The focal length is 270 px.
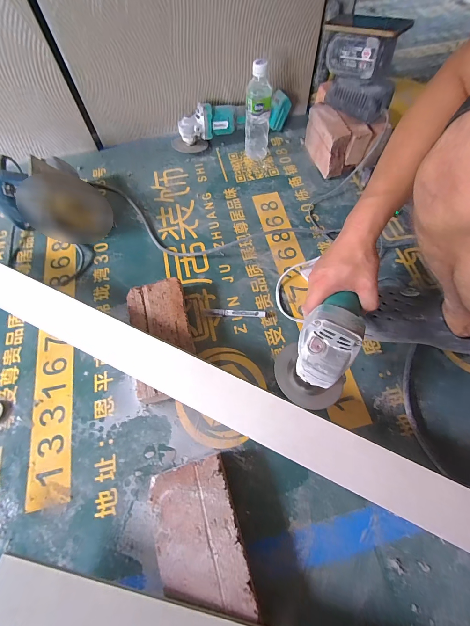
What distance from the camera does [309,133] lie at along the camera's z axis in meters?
0.71

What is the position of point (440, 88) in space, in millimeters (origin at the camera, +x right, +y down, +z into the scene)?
(240, -262, 319)

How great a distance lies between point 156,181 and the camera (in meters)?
0.71

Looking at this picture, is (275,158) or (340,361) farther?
(275,158)

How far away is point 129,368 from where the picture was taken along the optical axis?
444mm

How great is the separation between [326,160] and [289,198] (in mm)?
126

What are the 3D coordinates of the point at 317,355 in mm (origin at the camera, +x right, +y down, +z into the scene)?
(102, 52, 338)

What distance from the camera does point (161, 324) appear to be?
19.37 inches

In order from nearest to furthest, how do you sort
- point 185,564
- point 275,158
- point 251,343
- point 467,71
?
point 467,71 → point 185,564 → point 251,343 → point 275,158

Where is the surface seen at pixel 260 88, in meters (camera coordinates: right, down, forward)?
(0.059, -0.522, 0.635)

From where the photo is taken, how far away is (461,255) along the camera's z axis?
23.8 cm

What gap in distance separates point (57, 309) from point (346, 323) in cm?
46.4

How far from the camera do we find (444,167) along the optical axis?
185 mm

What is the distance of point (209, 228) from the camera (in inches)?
25.34

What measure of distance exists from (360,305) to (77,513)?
1.697 ft

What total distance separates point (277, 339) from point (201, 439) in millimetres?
219

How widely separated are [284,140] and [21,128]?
67.8cm

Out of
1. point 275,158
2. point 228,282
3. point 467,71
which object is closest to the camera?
point 467,71

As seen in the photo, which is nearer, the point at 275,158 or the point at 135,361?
the point at 135,361

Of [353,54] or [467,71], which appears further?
[353,54]

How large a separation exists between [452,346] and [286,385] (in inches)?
13.00

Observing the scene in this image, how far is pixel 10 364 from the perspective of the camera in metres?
0.51

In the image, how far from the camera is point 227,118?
2.333 feet
